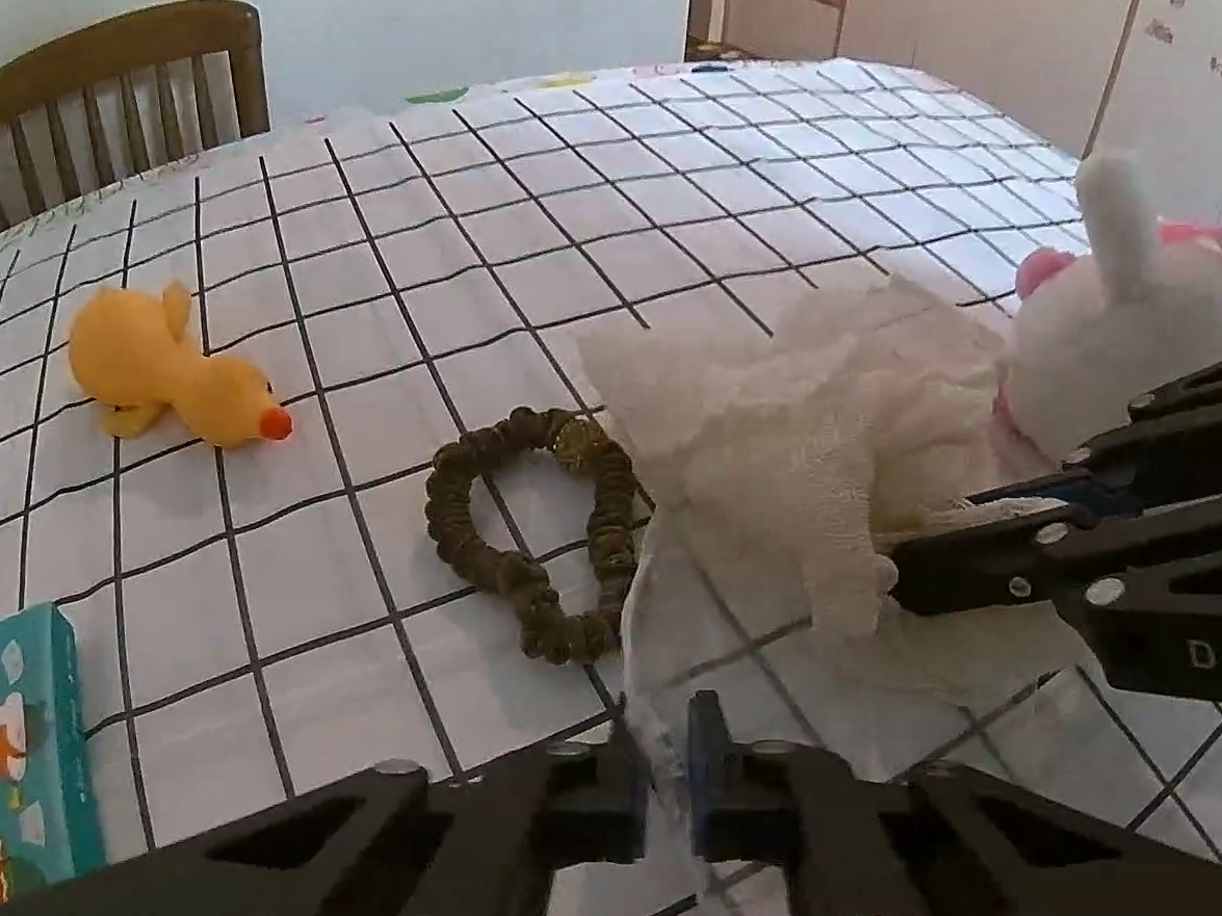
Input: Could you tell me the width of the dark olive scrunchie?
Output: 5.3 cm
Input: Between the yellow duck seen at <133, 359> and the dark olive scrunchie seen at <555, 636>, what's the distance?
Output: 17.7 cm
Input: I'd like the distance from the camera to the yellow duck.
Output: 21.3 cm
